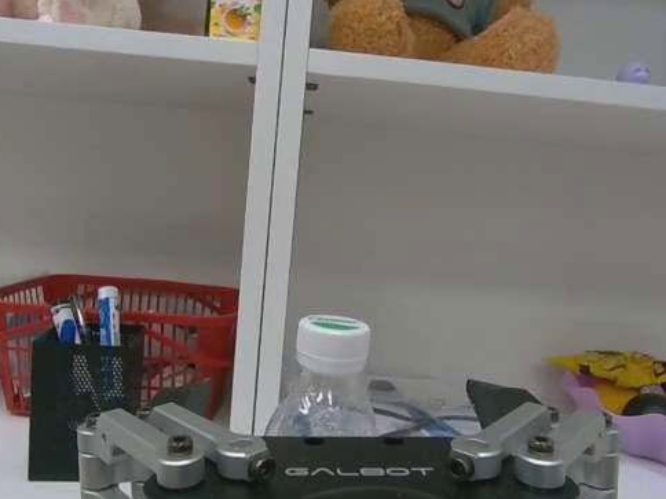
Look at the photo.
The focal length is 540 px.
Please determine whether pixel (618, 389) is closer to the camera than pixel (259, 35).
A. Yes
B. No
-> B.
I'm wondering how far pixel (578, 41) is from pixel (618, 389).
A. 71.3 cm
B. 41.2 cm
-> B.
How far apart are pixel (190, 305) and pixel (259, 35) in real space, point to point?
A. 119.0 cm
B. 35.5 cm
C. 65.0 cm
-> B.
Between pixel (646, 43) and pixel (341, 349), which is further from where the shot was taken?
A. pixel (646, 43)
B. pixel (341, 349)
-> A.
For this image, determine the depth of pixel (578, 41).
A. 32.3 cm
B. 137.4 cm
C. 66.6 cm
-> C.
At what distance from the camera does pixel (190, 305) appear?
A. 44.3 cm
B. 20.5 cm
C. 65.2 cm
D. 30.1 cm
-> C.
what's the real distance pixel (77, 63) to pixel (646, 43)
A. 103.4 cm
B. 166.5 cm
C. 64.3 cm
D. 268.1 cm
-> C.
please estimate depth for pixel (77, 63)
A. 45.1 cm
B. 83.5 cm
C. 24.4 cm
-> A.
